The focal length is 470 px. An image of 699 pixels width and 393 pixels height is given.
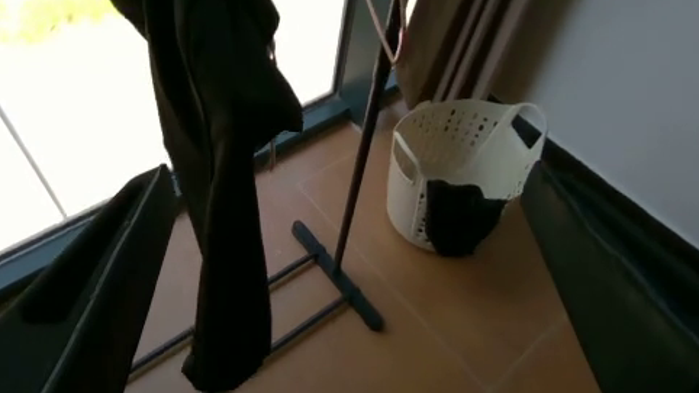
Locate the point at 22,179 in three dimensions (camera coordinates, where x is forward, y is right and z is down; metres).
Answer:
(1.120, -0.817, -0.043)

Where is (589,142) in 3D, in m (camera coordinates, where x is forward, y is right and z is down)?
(1.729, 0.848, -0.190)

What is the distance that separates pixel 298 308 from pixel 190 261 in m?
0.345

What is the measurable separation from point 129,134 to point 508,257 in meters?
1.223

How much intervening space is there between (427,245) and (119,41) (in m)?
1.037

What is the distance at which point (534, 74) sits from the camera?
1.764m

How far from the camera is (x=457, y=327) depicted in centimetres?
140.8

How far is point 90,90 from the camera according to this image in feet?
3.638

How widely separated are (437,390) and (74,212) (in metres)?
1.135

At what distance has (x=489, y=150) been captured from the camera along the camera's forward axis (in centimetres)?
155.1

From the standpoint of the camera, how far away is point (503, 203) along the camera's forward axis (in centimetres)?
125.2

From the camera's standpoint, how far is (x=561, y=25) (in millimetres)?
1607

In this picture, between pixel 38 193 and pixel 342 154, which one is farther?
pixel 342 154

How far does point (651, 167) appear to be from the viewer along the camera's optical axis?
1.593 metres

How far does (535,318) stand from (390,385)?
1.703 ft

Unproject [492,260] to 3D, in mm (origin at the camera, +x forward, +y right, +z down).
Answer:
(1562, 460, 208)

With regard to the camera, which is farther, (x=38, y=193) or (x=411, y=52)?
(x=411, y=52)

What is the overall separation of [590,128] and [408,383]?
3.580 ft

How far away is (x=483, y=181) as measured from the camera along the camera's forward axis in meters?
1.613

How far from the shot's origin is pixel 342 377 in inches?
49.52
